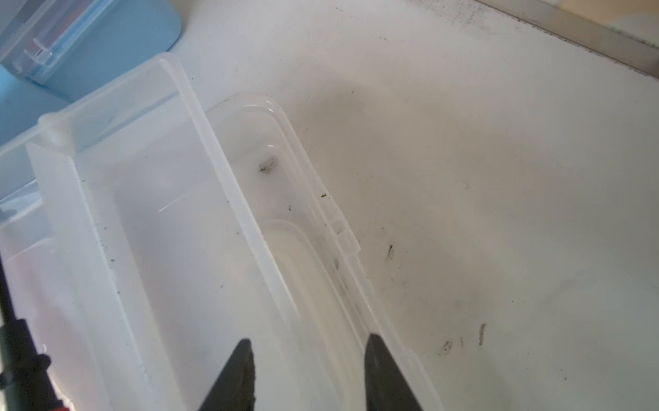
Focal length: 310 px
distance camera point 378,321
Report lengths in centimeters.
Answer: Close to 21.2 cm.
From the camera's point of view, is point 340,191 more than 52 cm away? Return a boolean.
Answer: False
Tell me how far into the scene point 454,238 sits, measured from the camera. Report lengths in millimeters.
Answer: I'd say 216 mm.
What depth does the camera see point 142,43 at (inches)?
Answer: 8.6 in from the camera.
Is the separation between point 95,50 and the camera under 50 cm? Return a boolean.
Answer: True
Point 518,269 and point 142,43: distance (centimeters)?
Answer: It's about 30.1 cm.
